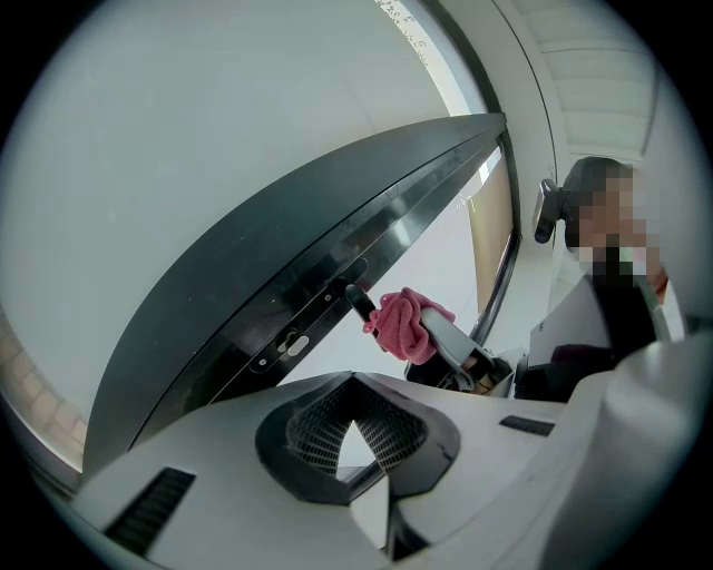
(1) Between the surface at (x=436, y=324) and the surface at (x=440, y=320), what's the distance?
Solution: 0.8 cm.
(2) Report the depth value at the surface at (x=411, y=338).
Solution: 19.2 cm.
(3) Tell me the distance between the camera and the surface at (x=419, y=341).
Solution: 19.0 cm.
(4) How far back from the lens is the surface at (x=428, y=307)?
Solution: 20.5 cm.
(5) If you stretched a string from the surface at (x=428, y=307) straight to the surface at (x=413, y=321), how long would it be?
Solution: 2.8 cm.
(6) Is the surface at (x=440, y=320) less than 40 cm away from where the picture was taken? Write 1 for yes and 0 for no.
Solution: 1
